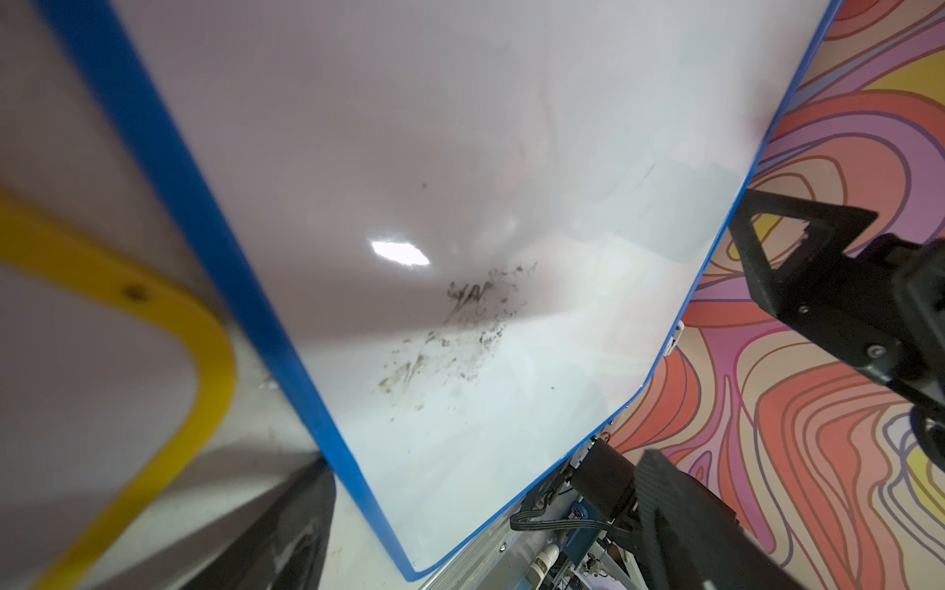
Input: how far from the whiteboard at <408, 153> are the gripper tips right now
Report lengths in inches. Tell me briefly.
Output: roughly 3.3 in
